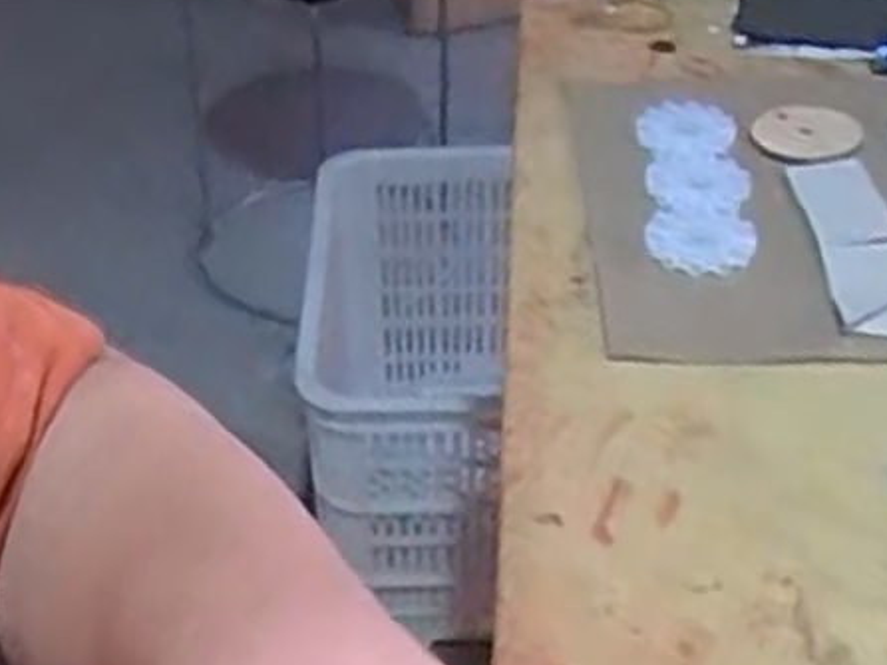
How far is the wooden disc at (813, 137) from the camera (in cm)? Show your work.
Edge pixels: (749, 132), (863, 132)
True size: about 4.7 cm
Size in the image = 863 - 749 = 114 px
Focal length: about 1380 px
Depth = focal length * true size / size in the image = 1380 * 4.7 / 114 = 56.9 cm
